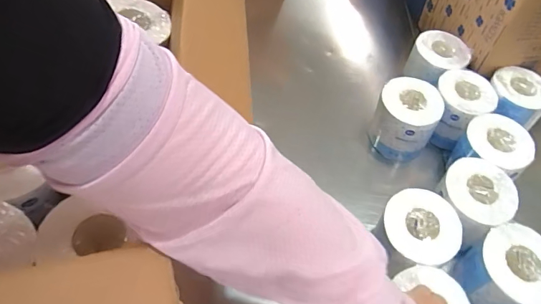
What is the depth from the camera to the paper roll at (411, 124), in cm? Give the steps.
Opposite edges: (420, 79), (392, 161)
Physical span parallel to the image plane ≈ 15.0 cm
Apparent span = sqrt((420 - 392)^2 + (161 - 79)^2) = 87 px
Focal length ≈ 410 px
Distance from the camera = focal length * physical span / apparent span = 410 * 15.0 / 87 = 70.7 cm
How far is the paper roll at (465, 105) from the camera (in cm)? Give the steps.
Opposite edges: (451, 69), (451, 149)
Physical span parallel to the image plane ≈ 14.2 cm
Apparent span = 149 - 69 = 80 px
Distance from the camera = focal length * physical span / apparent span = 410 * 14.2 / 80 = 72.8 cm
